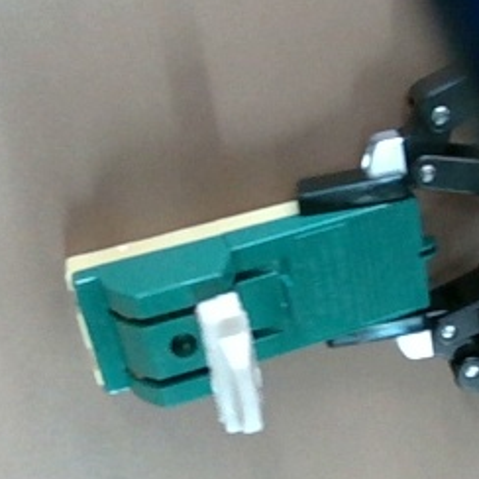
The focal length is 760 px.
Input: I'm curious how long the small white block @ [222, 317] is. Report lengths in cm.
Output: Somewhere around 4.1 centimetres.
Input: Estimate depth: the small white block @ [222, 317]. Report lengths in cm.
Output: 21.0 centimetres, roughly.
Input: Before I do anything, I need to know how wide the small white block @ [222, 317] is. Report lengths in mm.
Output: 13 millimetres wide.
